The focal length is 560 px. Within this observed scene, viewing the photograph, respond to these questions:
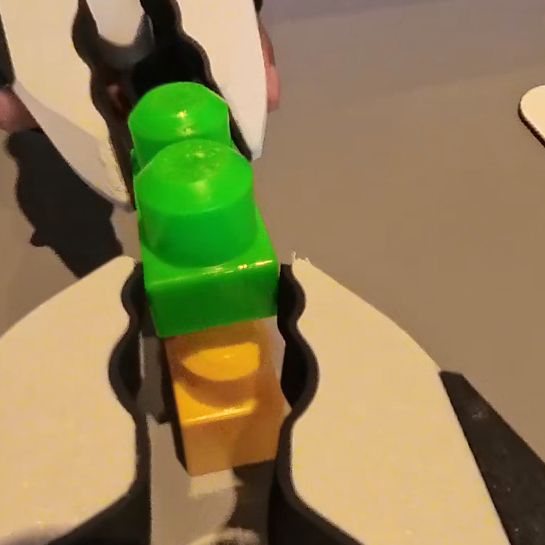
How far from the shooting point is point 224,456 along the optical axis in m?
0.176

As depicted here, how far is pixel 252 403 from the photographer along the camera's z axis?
0.525 ft

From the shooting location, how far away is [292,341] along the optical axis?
102mm

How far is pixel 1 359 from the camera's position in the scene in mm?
88

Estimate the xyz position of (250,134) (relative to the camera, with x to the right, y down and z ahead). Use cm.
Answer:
(-0.8, -4.0, 17.0)

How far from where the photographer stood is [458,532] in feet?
0.231

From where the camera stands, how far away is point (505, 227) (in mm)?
277

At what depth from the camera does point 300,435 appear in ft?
0.268

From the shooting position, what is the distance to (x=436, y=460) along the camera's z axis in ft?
0.263

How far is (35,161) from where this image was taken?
0.295m

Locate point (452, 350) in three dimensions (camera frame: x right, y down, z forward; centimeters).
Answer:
(6.8, 3.2, 22.7)
